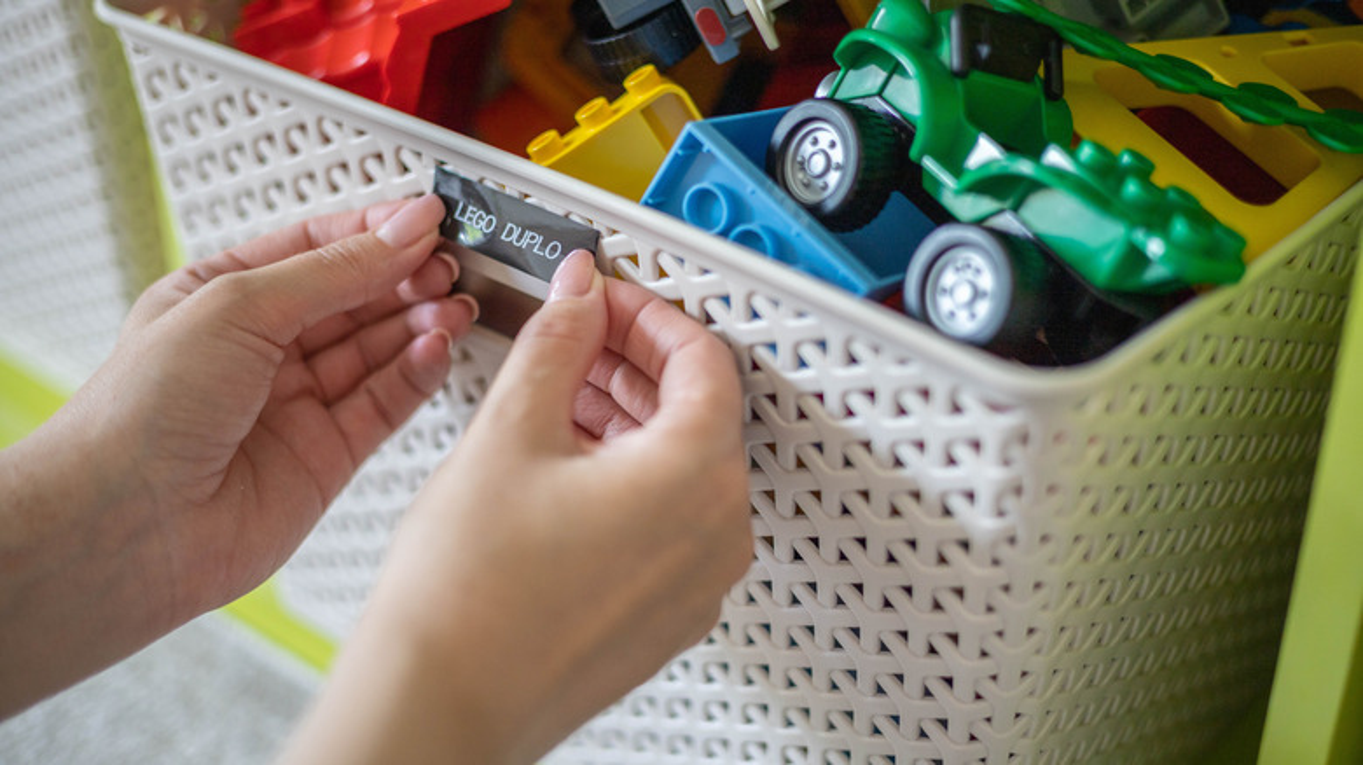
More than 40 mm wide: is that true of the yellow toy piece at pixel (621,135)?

no

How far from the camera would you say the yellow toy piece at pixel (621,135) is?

44.5 cm

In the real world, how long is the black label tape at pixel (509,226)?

4.7 cm

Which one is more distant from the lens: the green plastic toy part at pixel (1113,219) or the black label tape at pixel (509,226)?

the black label tape

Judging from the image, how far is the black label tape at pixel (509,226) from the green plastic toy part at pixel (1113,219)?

16.5 cm

